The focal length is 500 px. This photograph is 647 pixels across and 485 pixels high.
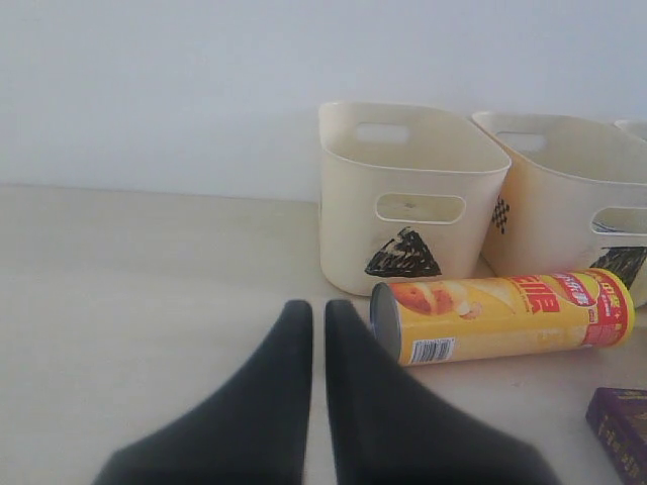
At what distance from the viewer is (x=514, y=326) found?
38.9 cm

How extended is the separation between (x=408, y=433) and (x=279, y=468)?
17 mm

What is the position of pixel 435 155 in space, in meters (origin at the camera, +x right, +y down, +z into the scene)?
(0.146, -0.083, 0.637)

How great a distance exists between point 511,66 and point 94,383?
0.570 metres

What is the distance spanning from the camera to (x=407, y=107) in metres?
0.639

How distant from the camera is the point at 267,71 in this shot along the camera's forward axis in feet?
2.025

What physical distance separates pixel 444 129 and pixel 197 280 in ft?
1.143

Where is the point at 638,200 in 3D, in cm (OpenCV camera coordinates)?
(26.9, -1.6, 42.7)

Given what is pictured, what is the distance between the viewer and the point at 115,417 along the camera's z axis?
1.133 feet

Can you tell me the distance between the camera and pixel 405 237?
0.456m

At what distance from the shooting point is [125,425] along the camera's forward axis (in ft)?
1.116

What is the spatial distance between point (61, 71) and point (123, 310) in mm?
338

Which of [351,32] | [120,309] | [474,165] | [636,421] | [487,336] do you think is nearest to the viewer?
[636,421]

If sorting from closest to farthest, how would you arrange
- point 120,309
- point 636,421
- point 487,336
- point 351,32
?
point 636,421 < point 487,336 < point 120,309 < point 351,32

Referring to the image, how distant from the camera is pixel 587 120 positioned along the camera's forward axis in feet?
2.060

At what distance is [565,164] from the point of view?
0.653m

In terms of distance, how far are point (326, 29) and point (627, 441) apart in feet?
1.633

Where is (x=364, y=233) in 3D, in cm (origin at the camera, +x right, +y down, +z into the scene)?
(4.0, 1.3, 45.6)

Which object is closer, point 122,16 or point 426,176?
point 426,176

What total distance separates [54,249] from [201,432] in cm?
53.8

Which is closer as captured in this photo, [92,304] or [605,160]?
[92,304]

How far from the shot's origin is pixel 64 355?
39.3 centimetres
